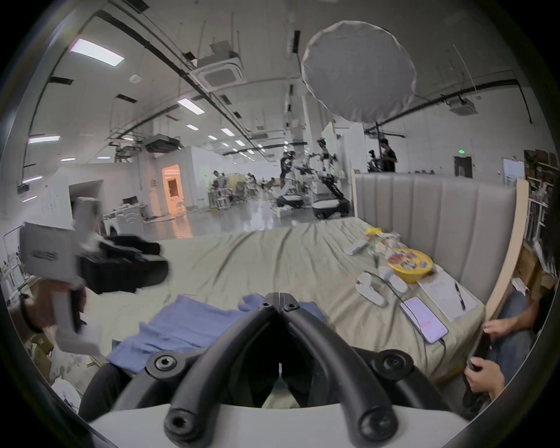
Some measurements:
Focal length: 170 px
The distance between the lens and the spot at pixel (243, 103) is 645.1 centimeters.
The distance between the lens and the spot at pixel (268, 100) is 635.5 centimeters.
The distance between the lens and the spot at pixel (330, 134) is 369.9 centimeters.
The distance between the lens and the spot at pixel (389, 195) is 75.9 centimeters.
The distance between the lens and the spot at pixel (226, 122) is 649.5 centimeters.
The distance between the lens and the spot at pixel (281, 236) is 106.6 centimeters.
